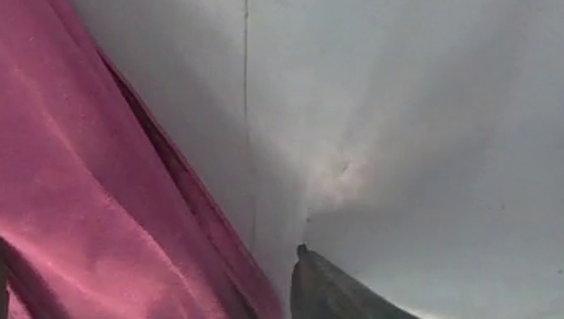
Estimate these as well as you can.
Query: Estimate the distance between the camera and the spot at (86, 103). Answer in cm. Roughly is fine.
Result: Approx. 15 centimetres.
Query: Report the point-to-point distance between the spot at (86, 213) and the spot at (137, 36). Answer in cm. Roughly is fine.
Result: Approx. 5 centimetres.
Query: The spot at (86, 103) and the spot at (208, 197): distance? Answer in cm. Roughly is fine.
Result: Approx. 3 centimetres.
Query: camera to the spot at (86, 213) distance pls
Answer in cm. Roughly is fine.
Result: Approx. 17 centimetres.
Query: At what distance from the camera does the spot at (137, 36) appear? Answer in cm. Roughly is fine.
Result: Approx. 15 centimetres.
Query: I'd like to know the distance between the spot at (186, 252) and the spot at (132, 240). Answer in cm. Roughly is fine.
Result: Approx. 2 centimetres.
